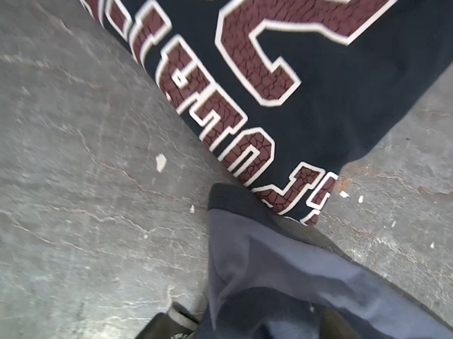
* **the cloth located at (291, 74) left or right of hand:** Right.
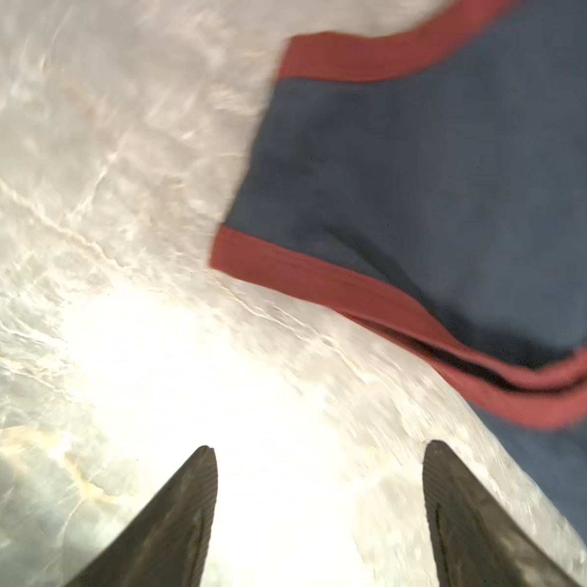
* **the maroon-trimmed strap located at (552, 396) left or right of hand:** Right.
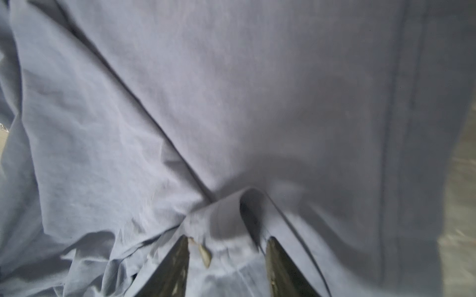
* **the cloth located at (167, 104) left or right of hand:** Left.
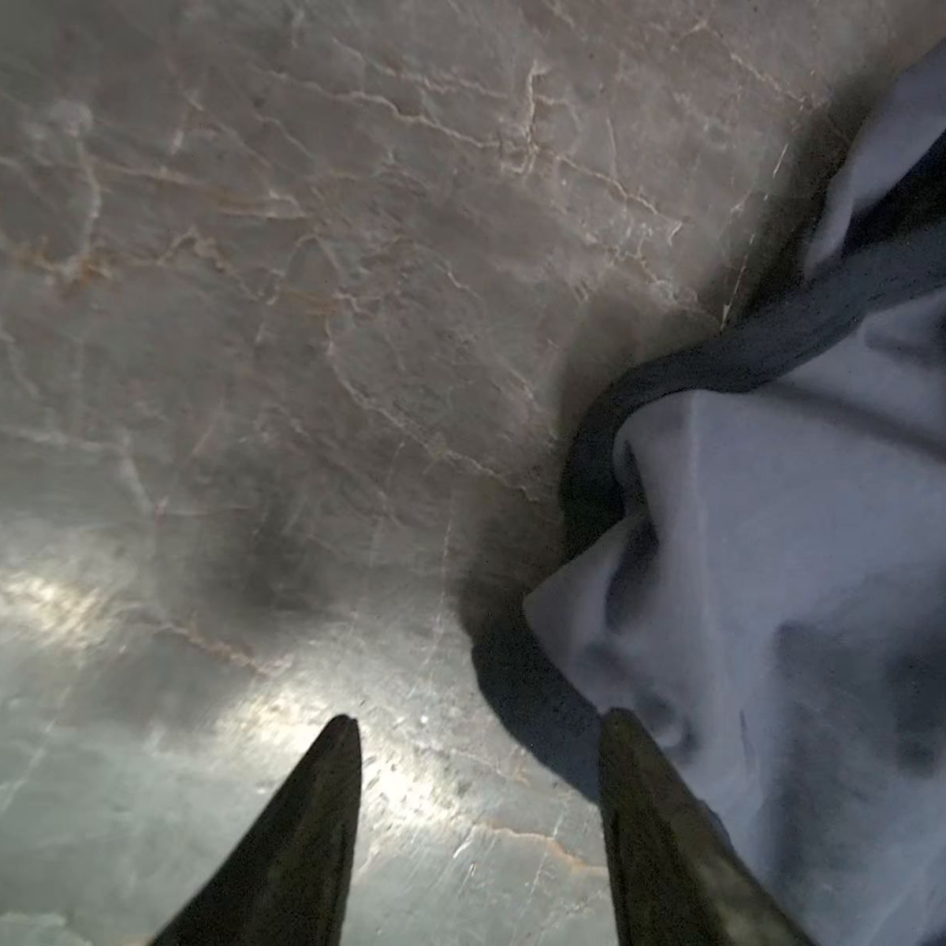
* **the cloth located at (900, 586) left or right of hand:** Right.
